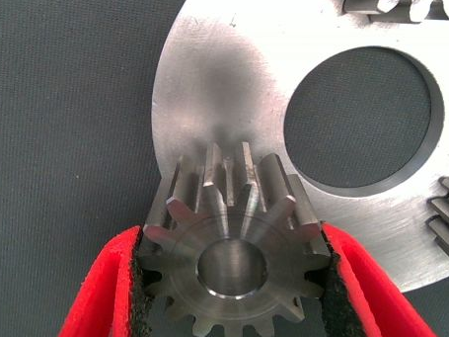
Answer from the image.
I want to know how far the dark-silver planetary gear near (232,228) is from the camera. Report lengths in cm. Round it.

8 centimetres

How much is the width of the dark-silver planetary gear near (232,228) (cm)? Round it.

4 centimetres

